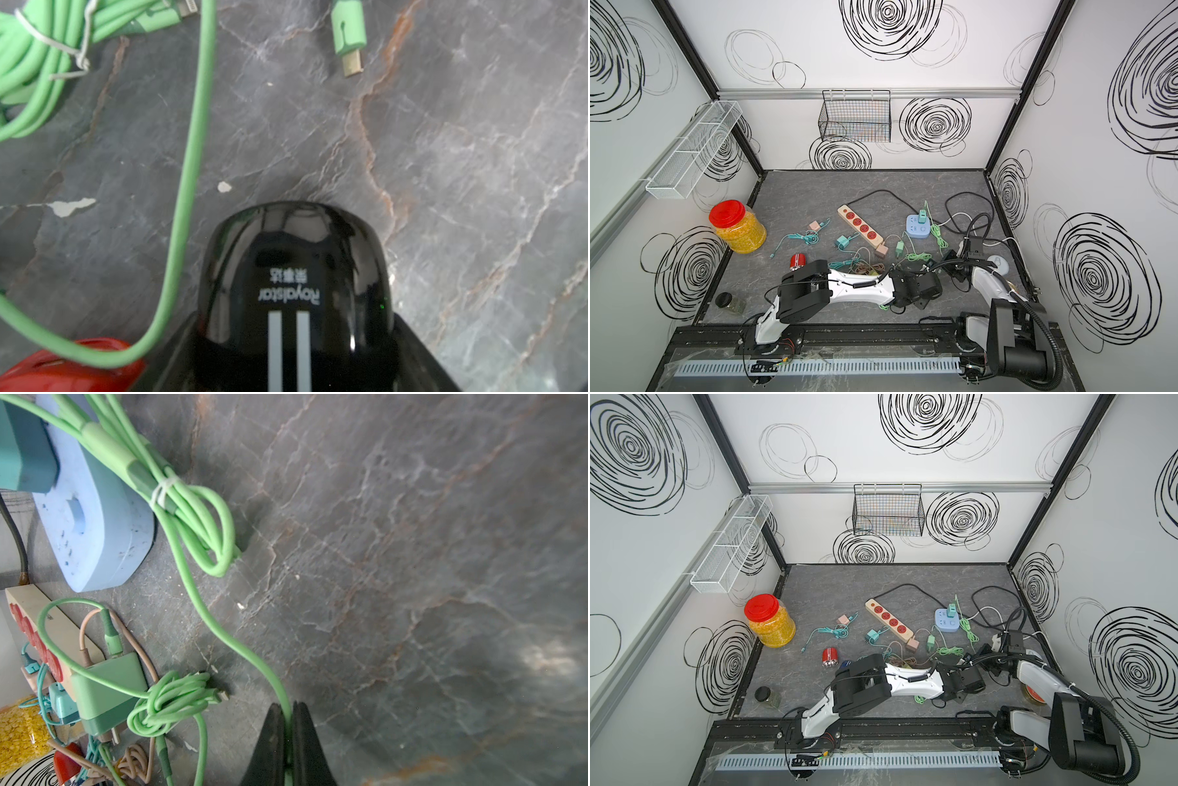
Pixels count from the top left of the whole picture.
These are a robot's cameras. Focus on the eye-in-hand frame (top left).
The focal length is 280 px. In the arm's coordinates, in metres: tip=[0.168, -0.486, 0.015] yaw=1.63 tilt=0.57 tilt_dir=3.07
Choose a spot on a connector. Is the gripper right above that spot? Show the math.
Connector: pixel (348, 33)
Going straight down, the gripper lands at: (294, 312)
Offset right in the image ≈ 0.016 m
Offset up in the image ≈ 0.088 m
Image right, in the arm's axes = (cos(yaw), sin(yaw)) = (cos(1.63), sin(1.63)) = (-0.059, 0.998)
Image up, in the arm's axes = (-sin(yaw), cos(yaw)) = (-0.998, -0.059)
Move = offset right · image right + offset up · image up = 0.016 · (-0.059, 0.998) + 0.088 · (-0.998, -0.059) = (-0.089, 0.011) m
New position = tip + move = (0.168, -0.486) + (-0.089, 0.011) = (0.079, -0.475) m
Distance to move = √((-0.089)² + 0.011²) = 0.090 m
Lined up (within 0.02 m)? 0.090 ≥ 0.02, so no
